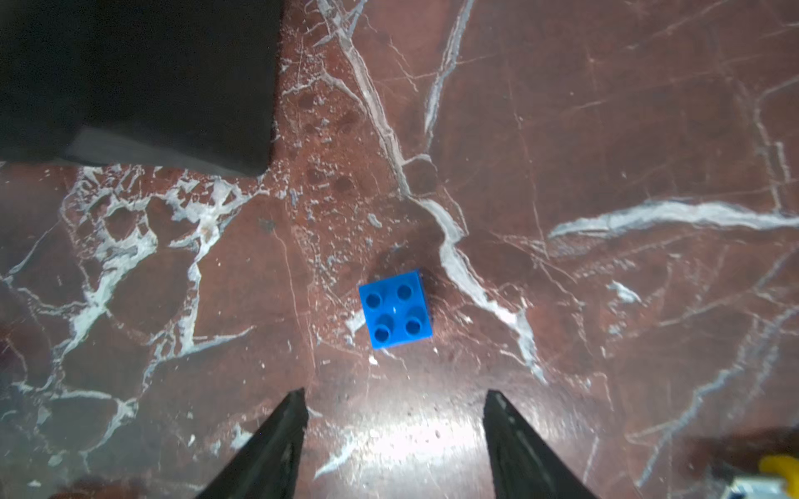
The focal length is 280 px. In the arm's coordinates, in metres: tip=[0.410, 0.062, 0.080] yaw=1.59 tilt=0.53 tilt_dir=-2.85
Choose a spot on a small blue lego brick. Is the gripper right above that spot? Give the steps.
Small blue lego brick: at (392, 298)
Going straight down, the gripper lands at: (412, 345)
Gap right in the picture ~ -0.008 m
Gap up in the picture ~ 0.027 m
Picture right, in the arm's axes = (cos(yaw), sin(yaw)) = (cos(1.59), sin(1.59)) = (-0.019, 1.000)
Picture up, in the arm's axes = (-sin(yaw), cos(yaw)) = (-1.000, -0.019)
Move = gap right * picture right + gap up * picture up = -0.008 * (-0.019, 1.000) + 0.027 * (-1.000, -0.019) = (-0.027, -0.009) m
Target = tip + move = (0.410, 0.062) + (-0.027, -0.009) = (0.383, 0.053) m
Length of the move = sqrt((-0.027)**2 + (-0.009)**2) = 0.028 m
Lined up (within 0.02 m)? 0.028 >= 0.02, so no
